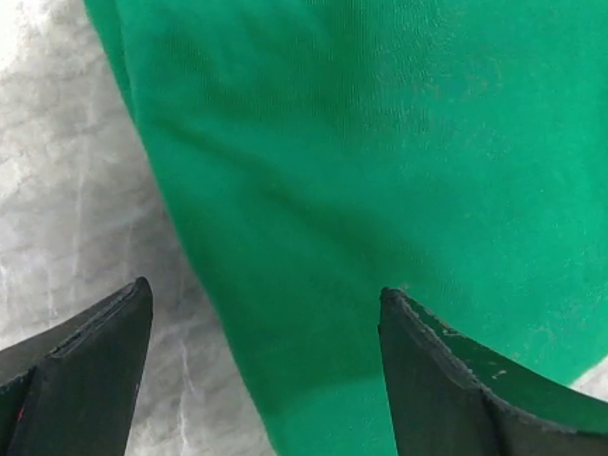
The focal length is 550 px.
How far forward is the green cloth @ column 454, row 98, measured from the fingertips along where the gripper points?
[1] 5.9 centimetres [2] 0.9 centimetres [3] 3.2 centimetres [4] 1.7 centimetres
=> [1] 5.9 centimetres
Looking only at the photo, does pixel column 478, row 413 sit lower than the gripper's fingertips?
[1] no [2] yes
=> [2] yes
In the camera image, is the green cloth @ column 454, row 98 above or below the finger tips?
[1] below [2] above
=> [2] above
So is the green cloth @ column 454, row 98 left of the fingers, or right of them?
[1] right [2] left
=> [1] right
